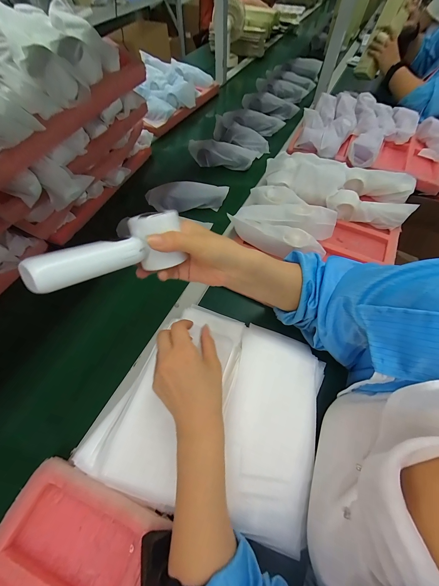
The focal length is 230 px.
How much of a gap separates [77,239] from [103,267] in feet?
1.667

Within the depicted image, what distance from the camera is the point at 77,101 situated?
0.437 metres

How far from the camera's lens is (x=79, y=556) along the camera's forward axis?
0.916ft

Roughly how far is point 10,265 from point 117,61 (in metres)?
0.465

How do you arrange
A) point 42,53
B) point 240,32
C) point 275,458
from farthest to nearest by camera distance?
point 240,32, point 42,53, point 275,458

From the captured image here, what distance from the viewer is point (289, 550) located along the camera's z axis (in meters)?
0.265

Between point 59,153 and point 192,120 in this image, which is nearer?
point 59,153

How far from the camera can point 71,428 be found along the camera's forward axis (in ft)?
1.361

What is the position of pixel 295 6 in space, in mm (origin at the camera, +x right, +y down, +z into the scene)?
(527, -1993, 1626)

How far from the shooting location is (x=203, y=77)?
898 millimetres

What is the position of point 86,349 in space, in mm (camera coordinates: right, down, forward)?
(-288, 123, 505)

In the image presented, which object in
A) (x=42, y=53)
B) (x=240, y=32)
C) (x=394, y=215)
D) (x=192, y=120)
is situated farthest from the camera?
(x=240, y=32)

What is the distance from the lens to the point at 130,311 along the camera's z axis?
0.562 meters

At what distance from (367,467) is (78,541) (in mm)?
346

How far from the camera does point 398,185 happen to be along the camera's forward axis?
575mm

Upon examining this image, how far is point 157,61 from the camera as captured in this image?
918mm

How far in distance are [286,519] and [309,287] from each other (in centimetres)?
29.0

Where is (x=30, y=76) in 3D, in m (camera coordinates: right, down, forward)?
(-0.315, -0.361, 0.390)

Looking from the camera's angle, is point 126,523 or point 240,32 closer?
point 126,523

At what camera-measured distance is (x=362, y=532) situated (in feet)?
0.658

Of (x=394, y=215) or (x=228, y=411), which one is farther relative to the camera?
(x=394, y=215)

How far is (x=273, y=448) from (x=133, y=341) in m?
0.373

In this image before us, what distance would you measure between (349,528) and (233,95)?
1.519m
